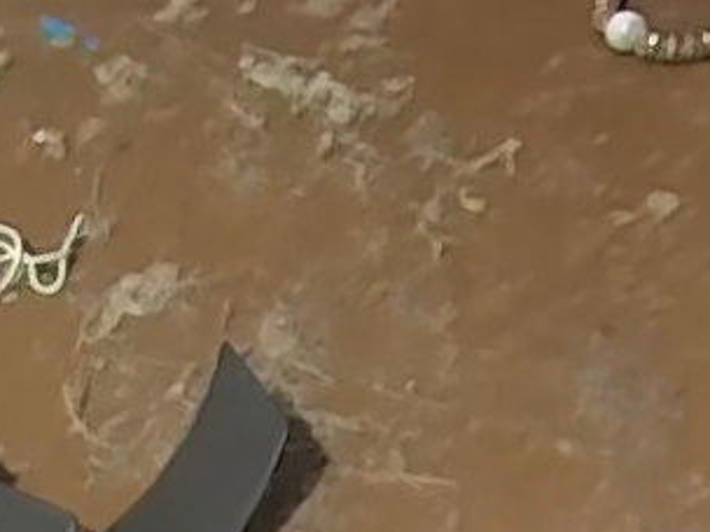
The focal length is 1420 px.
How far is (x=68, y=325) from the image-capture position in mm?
406

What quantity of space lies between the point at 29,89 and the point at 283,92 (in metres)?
0.092

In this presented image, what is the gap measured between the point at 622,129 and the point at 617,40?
48mm

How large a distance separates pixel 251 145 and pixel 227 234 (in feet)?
0.156

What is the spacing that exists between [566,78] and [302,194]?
0.105 m

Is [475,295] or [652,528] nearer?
[652,528]

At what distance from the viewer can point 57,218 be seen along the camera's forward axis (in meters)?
0.437

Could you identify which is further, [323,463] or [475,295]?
[475,295]

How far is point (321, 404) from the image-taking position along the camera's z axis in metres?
0.381

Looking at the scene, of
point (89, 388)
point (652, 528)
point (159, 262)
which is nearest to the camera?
point (652, 528)

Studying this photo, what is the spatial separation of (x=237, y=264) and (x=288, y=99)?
0.282 feet

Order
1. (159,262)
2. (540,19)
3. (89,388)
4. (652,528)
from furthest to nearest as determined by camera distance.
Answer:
(540,19)
(159,262)
(89,388)
(652,528)

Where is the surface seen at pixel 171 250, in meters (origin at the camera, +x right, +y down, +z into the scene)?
(-0.056, -0.005, 0.431)

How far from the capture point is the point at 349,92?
48.6 centimetres

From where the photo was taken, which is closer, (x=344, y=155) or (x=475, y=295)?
(x=475, y=295)

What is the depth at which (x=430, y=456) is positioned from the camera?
367 millimetres

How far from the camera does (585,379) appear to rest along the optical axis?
0.384m

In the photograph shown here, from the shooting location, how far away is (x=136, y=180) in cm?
45.5

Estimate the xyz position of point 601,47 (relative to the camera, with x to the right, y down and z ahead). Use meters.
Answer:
(0.085, -0.076, 0.499)

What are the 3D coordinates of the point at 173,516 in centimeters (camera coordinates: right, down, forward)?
(-4.4, 6.1, 34.4)

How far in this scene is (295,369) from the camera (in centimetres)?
39.0

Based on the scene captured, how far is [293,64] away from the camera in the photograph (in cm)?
49.9

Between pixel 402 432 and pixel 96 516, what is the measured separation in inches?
3.21
